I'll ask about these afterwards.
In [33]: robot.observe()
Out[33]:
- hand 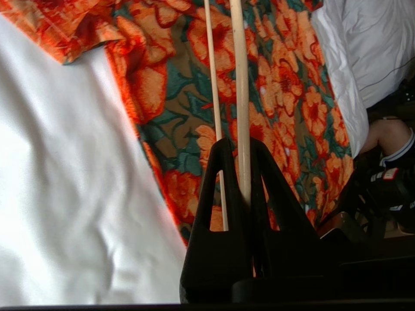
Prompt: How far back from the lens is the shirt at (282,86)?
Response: Around 49.0 cm

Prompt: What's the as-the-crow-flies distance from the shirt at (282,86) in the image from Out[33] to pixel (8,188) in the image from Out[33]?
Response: Around 42.6 cm

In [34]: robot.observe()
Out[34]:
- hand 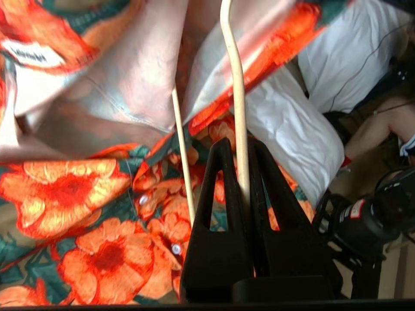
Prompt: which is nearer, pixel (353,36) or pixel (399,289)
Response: Pixel (353,36)

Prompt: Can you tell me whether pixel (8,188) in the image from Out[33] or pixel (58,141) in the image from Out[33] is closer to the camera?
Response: Pixel (8,188) in the image from Out[33]

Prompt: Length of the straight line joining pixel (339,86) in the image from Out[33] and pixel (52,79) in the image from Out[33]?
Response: Around 65.2 cm

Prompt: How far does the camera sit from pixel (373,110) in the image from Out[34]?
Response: Around 138.4 cm

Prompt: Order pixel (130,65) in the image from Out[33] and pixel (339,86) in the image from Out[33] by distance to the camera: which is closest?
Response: Pixel (130,65) in the image from Out[33]

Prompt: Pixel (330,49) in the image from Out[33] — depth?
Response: Around 66.7 cm

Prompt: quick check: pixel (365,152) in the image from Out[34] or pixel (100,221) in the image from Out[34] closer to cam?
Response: Pixel (100,221) in the image from Out[34]

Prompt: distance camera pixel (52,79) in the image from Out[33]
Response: Around 23.0 cm

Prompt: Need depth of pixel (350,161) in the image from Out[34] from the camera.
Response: Around 145.6 cm

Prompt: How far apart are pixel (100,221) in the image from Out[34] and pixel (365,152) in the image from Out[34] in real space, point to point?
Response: Around 143.0 cm

